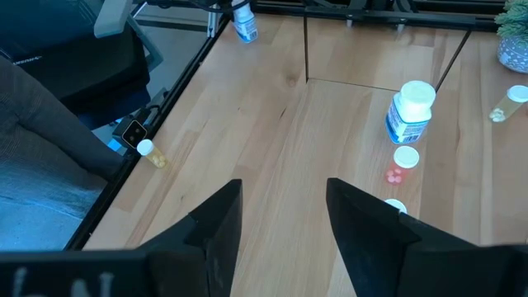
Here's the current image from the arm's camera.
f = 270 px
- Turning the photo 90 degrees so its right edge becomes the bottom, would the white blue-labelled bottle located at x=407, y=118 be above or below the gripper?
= below
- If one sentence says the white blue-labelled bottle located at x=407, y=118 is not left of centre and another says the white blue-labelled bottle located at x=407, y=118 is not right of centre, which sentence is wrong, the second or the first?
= the second
